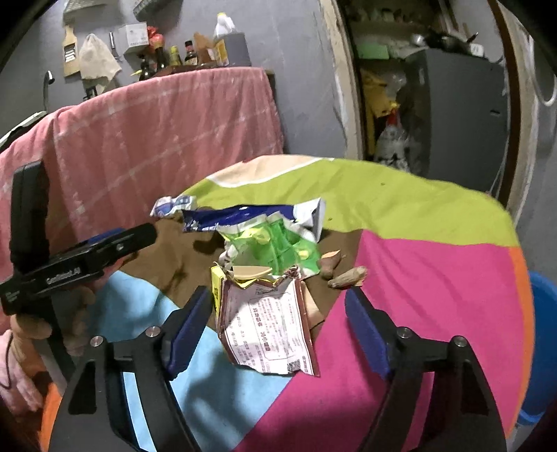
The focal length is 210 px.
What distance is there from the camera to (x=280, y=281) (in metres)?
0.121

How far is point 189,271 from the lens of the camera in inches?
7.81

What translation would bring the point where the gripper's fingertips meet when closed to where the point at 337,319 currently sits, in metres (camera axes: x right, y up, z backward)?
(0.041, -0.023, -0.004)

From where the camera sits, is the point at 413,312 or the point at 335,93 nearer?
the point at 413,312

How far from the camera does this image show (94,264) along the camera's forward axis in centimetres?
9.1

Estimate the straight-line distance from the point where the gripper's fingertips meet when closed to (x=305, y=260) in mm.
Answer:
53

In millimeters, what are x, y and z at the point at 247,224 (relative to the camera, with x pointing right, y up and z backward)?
(-24, 6, -177)

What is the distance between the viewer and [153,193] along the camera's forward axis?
0.316 meters

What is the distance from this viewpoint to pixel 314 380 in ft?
0.333

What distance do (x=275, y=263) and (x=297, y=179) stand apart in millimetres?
195

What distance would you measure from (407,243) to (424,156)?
1.077 metres

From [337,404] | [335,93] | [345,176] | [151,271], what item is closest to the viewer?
[337,404]

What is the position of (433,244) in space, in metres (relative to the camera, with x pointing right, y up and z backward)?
(0.147, -0.012, -0.161)

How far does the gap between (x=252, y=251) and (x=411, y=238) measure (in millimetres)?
148

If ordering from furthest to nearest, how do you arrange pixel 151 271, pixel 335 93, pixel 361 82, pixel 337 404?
pixel 361 82 > pixel 335 93 > pixel 151 271 > pixel 337 404

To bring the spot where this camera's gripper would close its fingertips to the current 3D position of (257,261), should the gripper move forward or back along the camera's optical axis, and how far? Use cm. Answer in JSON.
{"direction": "forward", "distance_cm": 2.5}

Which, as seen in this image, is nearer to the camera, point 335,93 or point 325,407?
point 325,407

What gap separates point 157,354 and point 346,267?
15.4 cm

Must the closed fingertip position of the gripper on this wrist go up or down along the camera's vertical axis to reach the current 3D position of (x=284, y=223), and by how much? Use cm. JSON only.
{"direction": "up", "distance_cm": 4.3}

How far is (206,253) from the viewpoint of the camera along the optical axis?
220mm

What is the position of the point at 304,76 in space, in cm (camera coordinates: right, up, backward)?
(8.9, 50.0, -55.3)

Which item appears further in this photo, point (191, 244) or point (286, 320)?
point (191, 244)

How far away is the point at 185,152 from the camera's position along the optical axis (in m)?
0.353

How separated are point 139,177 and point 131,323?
9.10 inches

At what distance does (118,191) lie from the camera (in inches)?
9.90

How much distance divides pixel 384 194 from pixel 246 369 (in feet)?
0.802

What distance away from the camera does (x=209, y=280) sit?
7.29 inches
